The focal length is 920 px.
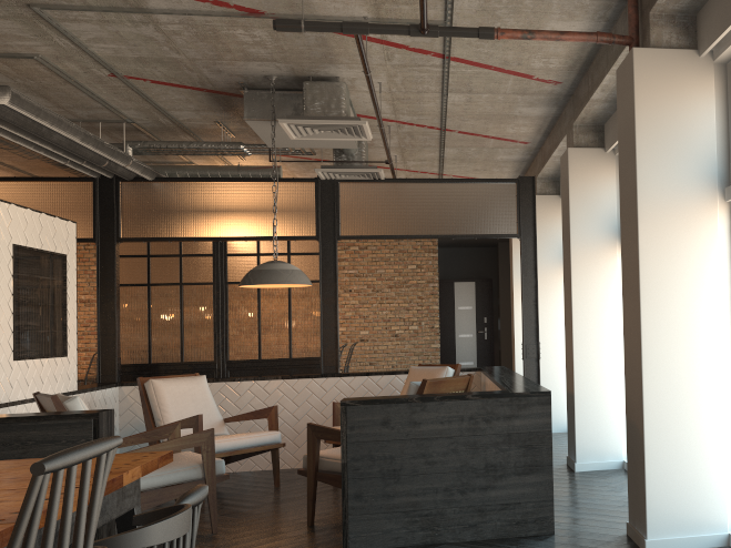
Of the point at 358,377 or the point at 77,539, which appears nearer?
the point at 77,539

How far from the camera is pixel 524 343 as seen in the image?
370 inches

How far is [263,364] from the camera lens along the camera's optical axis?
10641 millimetres

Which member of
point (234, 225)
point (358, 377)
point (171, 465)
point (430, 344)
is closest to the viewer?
point (171, 465)

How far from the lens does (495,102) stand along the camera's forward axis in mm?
7858

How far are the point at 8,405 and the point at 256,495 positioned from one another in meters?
1.75

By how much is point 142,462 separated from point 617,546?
2.56 m

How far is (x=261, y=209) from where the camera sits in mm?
9700

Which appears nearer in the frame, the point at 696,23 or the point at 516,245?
the point at 696,23

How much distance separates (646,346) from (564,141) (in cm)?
398

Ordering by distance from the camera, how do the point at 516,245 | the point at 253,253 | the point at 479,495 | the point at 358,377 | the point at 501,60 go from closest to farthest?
the point at 479,495, the point at 501,60, the point at 358,377, the point at 253,253, the point at 516,245

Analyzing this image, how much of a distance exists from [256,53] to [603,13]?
2.44 m

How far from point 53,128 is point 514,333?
7.21 metres

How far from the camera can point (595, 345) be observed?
741 cm

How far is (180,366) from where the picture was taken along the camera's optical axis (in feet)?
35.1

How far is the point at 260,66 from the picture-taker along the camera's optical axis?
7058 mm

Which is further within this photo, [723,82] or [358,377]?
[358,377]

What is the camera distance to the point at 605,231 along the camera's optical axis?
746cm

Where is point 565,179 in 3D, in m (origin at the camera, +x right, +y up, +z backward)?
(1.64, 0.81, -7.70)

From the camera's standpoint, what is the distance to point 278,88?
25.2ft

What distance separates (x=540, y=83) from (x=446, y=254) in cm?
978

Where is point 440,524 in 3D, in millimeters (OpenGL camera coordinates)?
(419, -1402, -5261)

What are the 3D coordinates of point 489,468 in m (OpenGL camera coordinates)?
(0.69, -1.11, -5.26)
